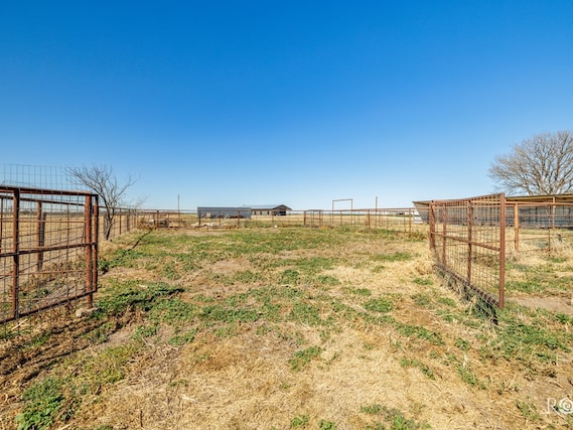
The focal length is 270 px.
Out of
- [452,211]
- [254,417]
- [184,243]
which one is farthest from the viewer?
[184,243]

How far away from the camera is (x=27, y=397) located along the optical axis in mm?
2491

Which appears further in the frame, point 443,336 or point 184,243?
point 184,243

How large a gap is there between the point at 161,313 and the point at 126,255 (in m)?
6.07

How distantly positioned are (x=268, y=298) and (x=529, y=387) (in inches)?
152

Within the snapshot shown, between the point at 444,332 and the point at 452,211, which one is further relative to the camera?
the point at 452,211

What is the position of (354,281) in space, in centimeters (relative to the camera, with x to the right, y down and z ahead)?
(167, 164, 646)

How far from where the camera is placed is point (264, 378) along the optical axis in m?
2.83

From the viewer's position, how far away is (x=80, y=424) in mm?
2218

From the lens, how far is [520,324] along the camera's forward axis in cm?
396

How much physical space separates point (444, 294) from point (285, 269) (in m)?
4.02

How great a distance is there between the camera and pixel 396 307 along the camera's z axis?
15.7 ft

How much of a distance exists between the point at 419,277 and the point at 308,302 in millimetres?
3437

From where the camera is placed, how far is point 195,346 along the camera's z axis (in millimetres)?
3480

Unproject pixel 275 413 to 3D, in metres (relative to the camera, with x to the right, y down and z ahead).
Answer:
(-0.10, 1.75, 2.34)

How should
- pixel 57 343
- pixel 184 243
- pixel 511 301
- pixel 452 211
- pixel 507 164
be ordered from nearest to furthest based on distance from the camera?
pixel 57 343 < pixel 511 301 < pixel 452 211 < pixel 184 243 < pixel 507 164

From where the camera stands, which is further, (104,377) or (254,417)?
(104,377)

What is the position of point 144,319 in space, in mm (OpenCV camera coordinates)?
(-2292, 1700, 4330)

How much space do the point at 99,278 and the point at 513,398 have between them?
781 centimetres

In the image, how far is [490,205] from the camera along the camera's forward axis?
191 inches

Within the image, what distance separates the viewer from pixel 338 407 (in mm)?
2418

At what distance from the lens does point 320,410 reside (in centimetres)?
238

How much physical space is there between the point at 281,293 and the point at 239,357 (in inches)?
94.2
